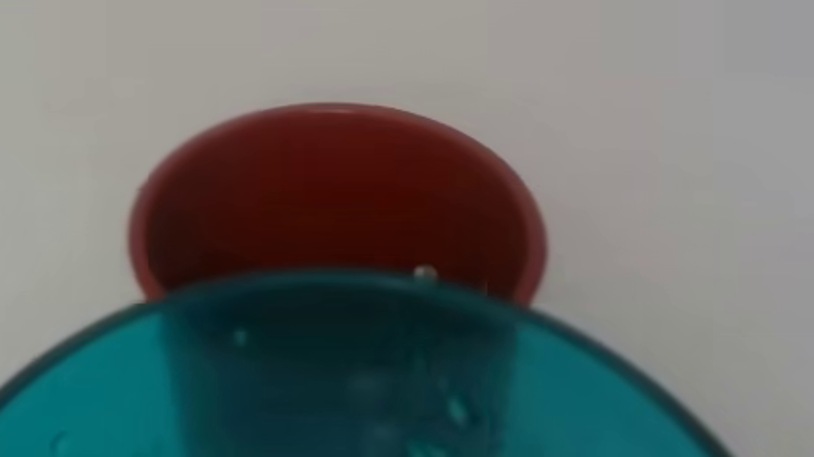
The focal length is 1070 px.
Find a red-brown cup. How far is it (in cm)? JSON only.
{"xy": [336, 214], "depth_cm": 26.0}
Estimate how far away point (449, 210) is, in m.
0.241
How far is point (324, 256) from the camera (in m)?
0.269
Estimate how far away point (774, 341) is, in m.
0.302
